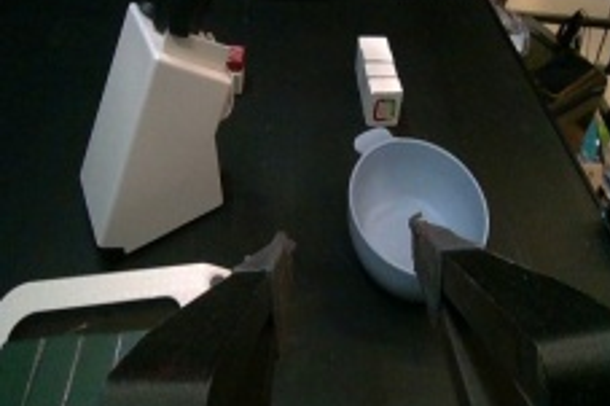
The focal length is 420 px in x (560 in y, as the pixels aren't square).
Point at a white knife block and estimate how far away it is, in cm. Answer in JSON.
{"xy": [151, 168], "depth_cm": 33.3}
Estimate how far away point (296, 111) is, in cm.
48.7
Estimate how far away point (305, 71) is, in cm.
53.0
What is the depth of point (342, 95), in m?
0.51
